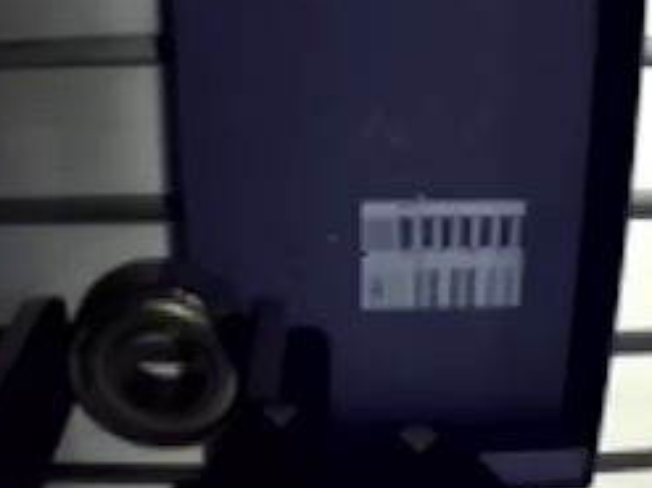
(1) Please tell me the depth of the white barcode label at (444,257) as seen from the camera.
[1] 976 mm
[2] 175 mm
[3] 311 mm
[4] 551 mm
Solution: 3
